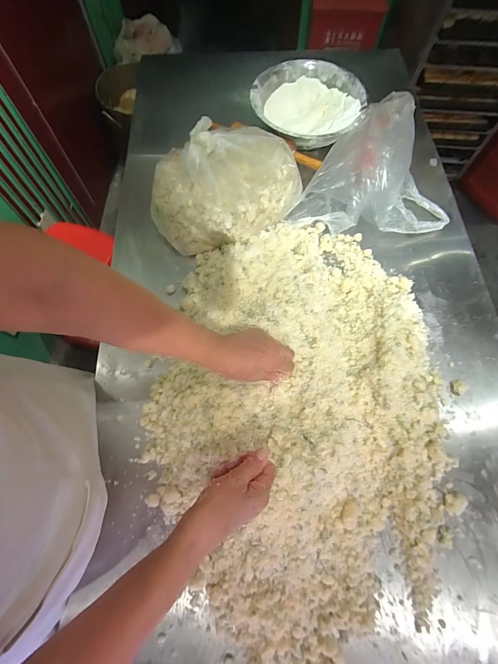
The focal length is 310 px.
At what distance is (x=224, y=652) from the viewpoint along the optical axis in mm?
439

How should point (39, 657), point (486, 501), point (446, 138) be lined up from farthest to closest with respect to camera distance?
point (446, 138) > point (486, 501) > point (39, 657)

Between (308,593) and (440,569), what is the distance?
209mm

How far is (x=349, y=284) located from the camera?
0.64 metres

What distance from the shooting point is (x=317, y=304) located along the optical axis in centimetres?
58.3

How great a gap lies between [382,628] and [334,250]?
0.65 metres

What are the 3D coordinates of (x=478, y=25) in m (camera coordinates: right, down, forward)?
(0.861, -1.150, 1.161)

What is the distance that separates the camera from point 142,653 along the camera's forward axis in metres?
0.44

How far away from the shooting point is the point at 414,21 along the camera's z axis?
1183 mm

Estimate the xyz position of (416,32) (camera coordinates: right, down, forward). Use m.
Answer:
(0.642, -1.148, 1.183)

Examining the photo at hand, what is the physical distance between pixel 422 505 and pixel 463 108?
5.633ft

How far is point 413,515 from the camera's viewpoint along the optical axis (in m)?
0.47

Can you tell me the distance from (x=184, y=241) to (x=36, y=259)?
420 millimetres

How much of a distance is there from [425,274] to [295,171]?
0.35m

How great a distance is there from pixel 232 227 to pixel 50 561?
57.1 centimetres

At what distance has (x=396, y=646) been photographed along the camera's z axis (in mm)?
446

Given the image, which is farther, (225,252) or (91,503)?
(225,252)

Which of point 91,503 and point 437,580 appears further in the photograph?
point 437,580

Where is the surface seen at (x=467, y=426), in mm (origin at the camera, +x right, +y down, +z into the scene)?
(391, 169, 554)

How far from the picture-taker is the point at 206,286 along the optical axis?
0.61 metres

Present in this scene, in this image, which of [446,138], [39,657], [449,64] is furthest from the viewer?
[446,138]

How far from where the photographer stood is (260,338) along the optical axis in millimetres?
465
